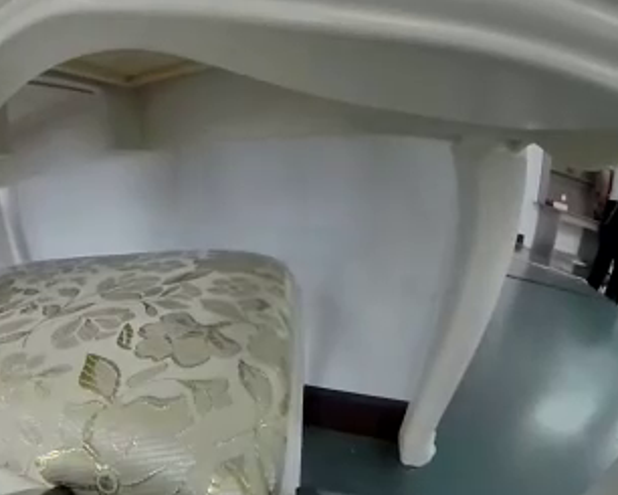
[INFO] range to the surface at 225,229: 495 mm.
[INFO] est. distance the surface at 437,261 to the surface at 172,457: 476 mm.
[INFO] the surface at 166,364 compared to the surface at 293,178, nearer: The surface at 166,364.
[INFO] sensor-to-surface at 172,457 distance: 58 mm.
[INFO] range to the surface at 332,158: 456 mm.
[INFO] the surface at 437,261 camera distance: 479 mm.
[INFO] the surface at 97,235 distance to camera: 513 mm.
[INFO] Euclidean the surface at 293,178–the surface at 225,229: 133 mm.
